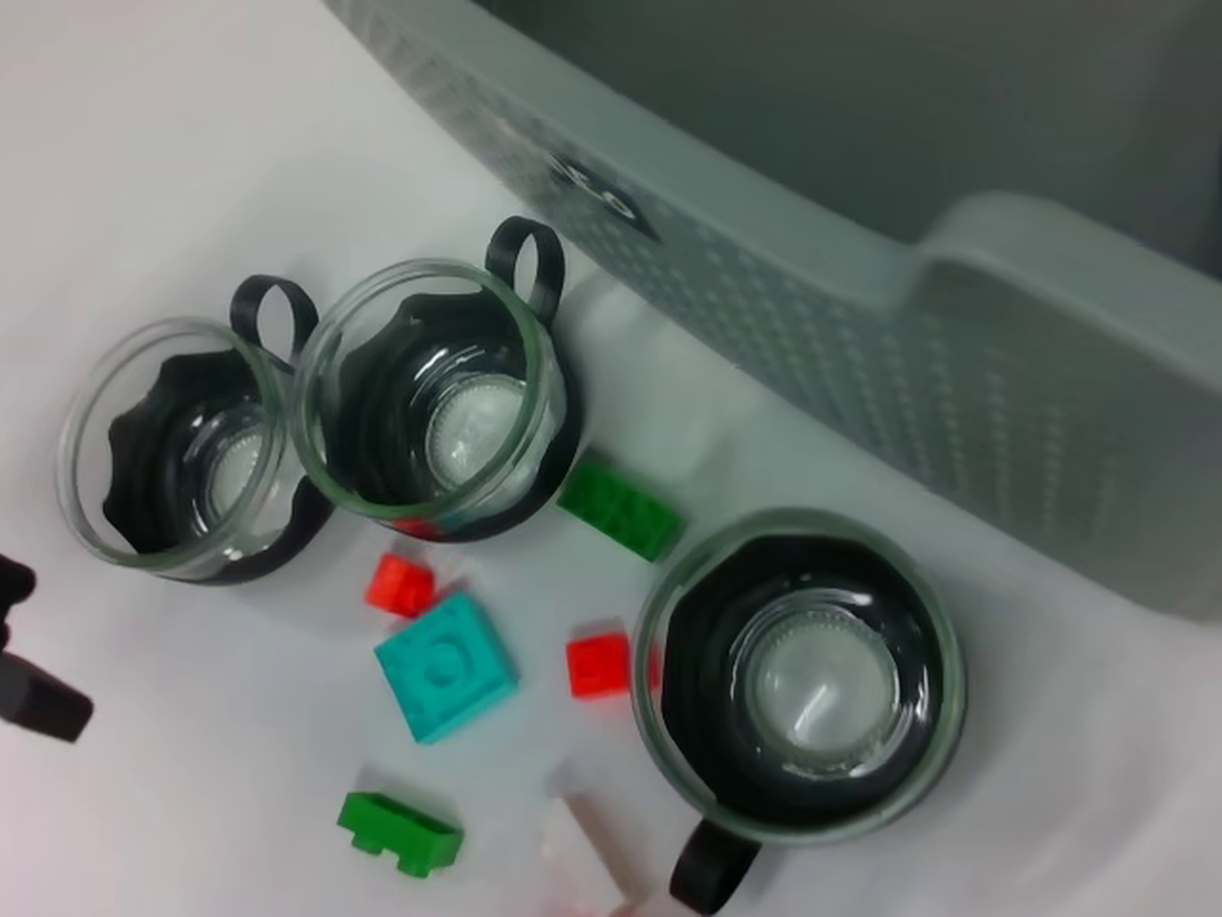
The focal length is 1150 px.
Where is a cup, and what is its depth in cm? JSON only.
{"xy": [799, 717], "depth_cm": 30.0}
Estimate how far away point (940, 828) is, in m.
0.283
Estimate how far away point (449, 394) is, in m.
0.356
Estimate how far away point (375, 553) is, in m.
0.352
